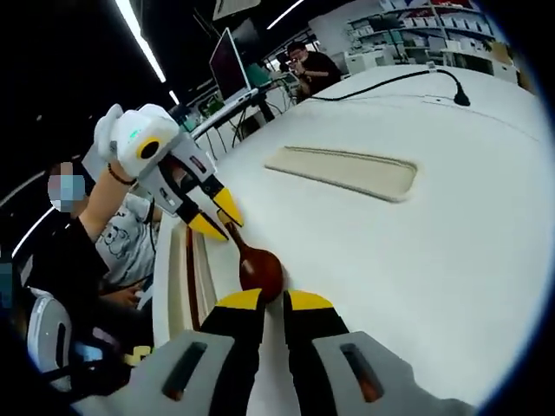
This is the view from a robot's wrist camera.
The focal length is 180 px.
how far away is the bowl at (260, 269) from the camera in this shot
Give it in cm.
about 13.4 centimeters
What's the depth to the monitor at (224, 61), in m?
about 0.470 meters
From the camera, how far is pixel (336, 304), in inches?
about 4.0 inches
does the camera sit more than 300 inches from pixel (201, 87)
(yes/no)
no
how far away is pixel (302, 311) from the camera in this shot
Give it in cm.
about 7.8 centimeters
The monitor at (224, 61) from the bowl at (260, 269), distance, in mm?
about 677 millimeters
